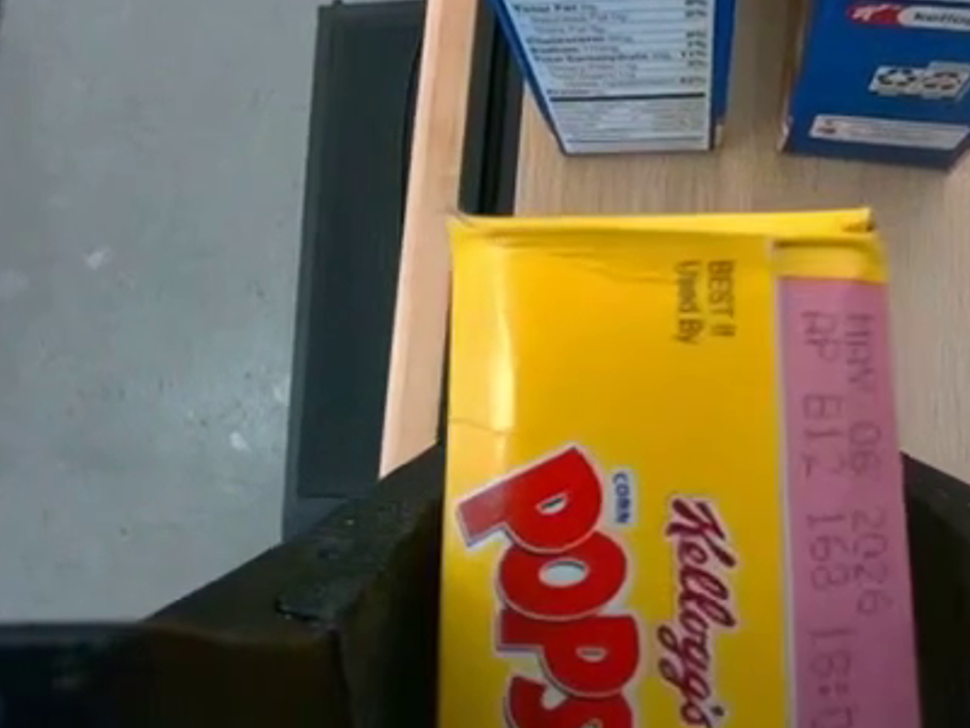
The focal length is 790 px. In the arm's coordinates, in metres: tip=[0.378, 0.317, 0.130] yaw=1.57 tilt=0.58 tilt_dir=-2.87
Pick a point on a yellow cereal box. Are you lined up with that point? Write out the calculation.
Yellow cereal box: at (668, 516)
Where the gripper would land: (659, 464)
Error right in the image ≈ 0.004 m
Error up in the image ≈ -0.006 m
Image right, in the arm's axes = (cos(yaw), sin(yaw)) = (cos(1.57), sin(1.57)) = (0.001, 1.000)
Image up, in the arm's axes = (-sin(yaw), cos(yaw)) = (-1.000, 0.001)
Move = error right × image right + error up × image up = 0.004 × (0.001, 1.000) + (-0.006) × (-1.000, 0.001) = (0.006, 0.004) m
Goal = tip + move = (0.378, 0.317) + (0.006, 0.004) = (0.384, 0.321) m
Length of the move = √(0.006² + 0.004²) = 0.007 m
Lined up (within 0.02 m)? 0.007 < 0.02, so yes
